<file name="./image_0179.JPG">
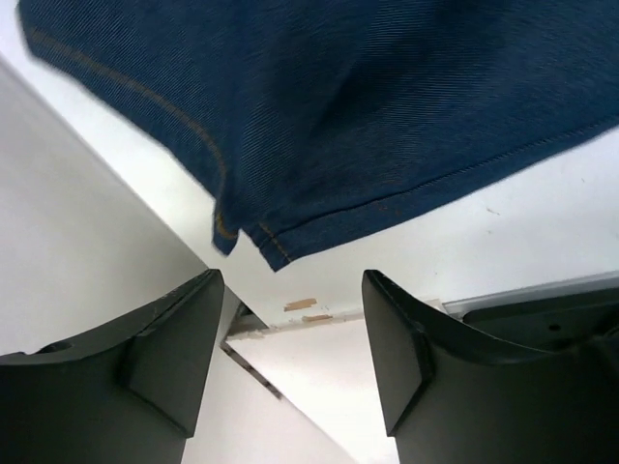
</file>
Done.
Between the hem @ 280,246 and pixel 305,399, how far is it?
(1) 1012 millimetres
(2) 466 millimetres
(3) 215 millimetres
3
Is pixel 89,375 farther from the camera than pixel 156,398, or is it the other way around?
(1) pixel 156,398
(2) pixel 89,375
1
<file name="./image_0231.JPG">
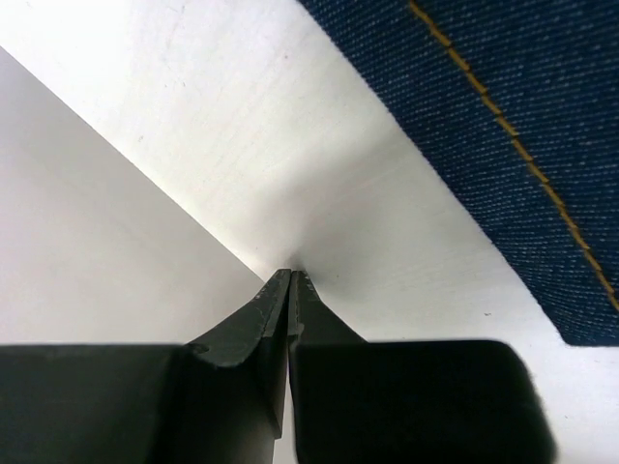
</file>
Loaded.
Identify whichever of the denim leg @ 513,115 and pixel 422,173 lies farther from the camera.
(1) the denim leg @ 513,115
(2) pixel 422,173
2
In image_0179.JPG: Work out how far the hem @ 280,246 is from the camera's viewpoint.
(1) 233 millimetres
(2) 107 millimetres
1
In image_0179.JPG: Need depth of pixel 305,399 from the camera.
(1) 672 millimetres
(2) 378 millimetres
2
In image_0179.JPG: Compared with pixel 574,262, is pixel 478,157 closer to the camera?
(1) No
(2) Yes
2
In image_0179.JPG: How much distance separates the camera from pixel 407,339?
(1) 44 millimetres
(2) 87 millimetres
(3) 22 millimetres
2
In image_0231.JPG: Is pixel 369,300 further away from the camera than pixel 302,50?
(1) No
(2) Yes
2
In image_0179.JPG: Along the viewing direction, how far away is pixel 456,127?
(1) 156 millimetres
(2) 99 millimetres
1
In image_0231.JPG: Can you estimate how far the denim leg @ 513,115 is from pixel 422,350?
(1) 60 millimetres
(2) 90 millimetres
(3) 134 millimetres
1
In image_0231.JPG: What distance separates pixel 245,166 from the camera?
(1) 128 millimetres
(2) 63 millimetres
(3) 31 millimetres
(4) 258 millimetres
1
